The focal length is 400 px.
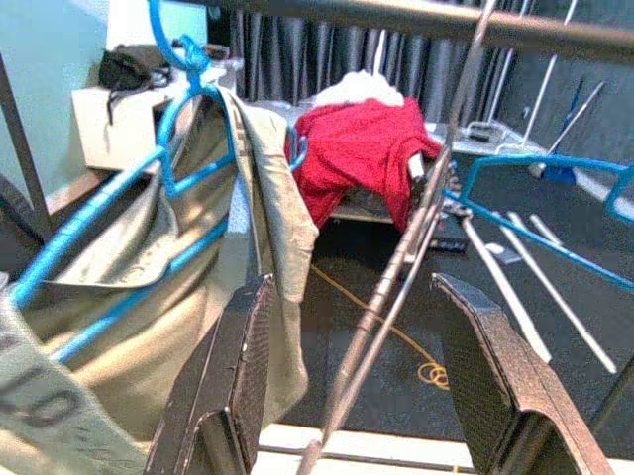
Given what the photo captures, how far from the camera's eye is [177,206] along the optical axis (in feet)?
0.829

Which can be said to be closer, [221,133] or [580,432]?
[580,432]

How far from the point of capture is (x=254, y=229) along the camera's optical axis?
0.258 m

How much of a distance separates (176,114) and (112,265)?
0.091 metres

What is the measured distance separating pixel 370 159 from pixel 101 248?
119.0 cm

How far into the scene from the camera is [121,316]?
8.93 inches

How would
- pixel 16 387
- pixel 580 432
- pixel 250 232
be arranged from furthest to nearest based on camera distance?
pixel 250 232 > pixel 16 387 > pixel 580 432

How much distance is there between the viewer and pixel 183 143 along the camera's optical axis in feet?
0.820

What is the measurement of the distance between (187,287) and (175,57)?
133 mm

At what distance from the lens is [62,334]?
215mm

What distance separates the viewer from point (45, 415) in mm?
192

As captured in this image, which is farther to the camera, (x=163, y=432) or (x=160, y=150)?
(x=160, y=150)

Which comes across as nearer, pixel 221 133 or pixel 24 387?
pixel 24 387

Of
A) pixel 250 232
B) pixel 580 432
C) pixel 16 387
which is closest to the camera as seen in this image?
pixel 580 432

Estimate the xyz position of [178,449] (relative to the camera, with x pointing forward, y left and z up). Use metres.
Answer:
(0.065, 0.022, -0.035)

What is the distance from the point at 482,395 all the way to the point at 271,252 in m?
0.209

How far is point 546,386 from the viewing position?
2.77 inches

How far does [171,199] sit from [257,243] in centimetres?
6.0

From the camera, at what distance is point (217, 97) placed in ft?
0.809

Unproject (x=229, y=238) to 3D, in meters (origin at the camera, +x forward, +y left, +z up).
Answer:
(0.260, 0.056, -0.005)

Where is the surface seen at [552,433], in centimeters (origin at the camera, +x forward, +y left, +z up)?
(6.6, -3.9, -3.3)

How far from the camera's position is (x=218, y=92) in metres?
0.244
